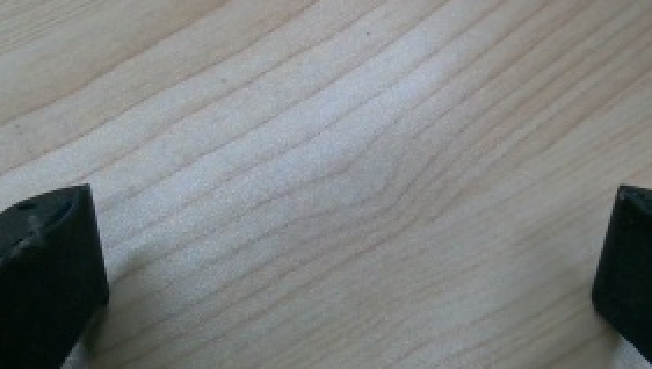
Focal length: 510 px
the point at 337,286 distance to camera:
9 centimetres.
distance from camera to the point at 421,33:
12 centimetres.
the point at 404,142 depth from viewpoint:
11 centimetres.
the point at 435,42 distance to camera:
12 centimetres.
